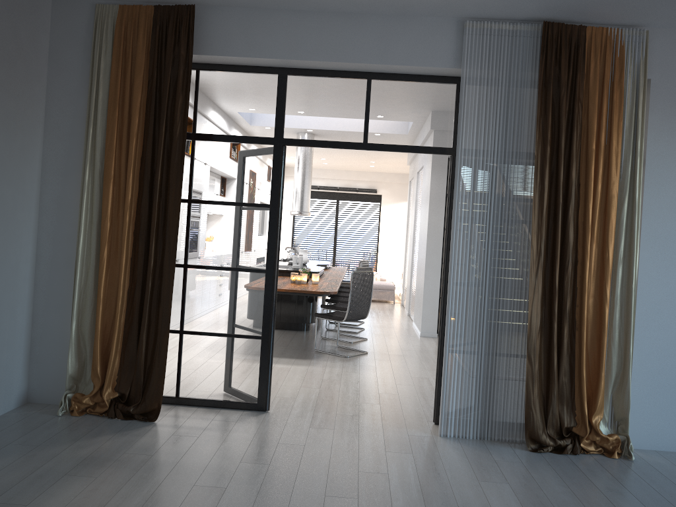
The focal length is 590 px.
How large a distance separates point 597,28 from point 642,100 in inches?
24.1

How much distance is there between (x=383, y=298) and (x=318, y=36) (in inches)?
356

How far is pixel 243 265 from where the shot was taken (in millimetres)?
4604

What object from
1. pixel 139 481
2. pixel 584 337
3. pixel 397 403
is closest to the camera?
pixel 139 481

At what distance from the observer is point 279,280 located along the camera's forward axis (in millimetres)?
7603

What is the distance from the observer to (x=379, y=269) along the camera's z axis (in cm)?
1709

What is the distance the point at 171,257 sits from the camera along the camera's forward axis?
422 cm

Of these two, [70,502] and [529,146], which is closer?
[70,502]

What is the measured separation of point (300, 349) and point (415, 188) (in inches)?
197

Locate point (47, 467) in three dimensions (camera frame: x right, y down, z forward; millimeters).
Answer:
(-1644, 1298, 3309)

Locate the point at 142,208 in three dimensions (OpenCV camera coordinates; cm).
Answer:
(-144, -22, 431)

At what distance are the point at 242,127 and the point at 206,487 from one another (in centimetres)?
264

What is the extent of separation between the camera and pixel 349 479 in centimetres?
341

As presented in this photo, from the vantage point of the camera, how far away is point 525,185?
426cm

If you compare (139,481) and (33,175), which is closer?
(139,481)

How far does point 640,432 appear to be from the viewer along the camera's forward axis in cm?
427

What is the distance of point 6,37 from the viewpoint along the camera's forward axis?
3922 mm

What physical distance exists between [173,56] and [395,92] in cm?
170

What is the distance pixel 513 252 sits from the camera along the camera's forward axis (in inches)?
168

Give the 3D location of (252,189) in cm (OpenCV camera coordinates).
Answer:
(-67, -39, 460)

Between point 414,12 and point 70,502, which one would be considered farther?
point 414,12

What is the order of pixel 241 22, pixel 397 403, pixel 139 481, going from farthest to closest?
pixel 397 403 → pixel 241 22 → pixel 139 481

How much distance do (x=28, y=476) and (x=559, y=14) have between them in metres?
4.45
